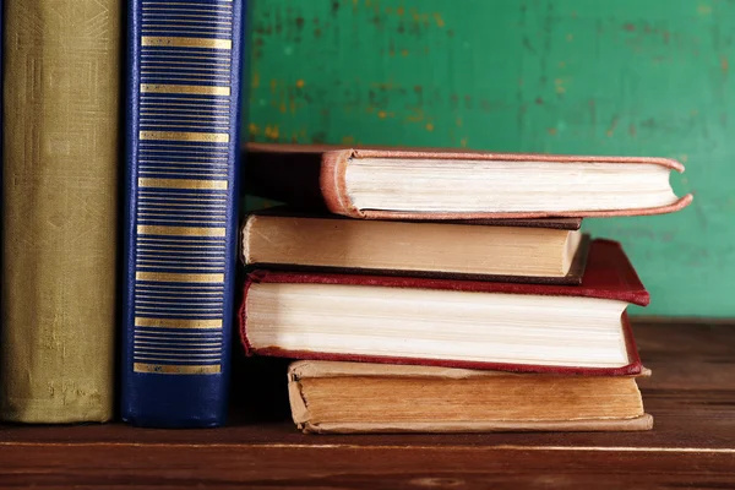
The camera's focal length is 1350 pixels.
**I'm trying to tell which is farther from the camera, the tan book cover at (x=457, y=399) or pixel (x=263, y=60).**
pixel (x=263, y=60)

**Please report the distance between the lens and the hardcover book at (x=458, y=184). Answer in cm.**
45.4

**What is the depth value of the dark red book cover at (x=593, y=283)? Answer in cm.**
47.4

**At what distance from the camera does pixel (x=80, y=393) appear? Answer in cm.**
45.6

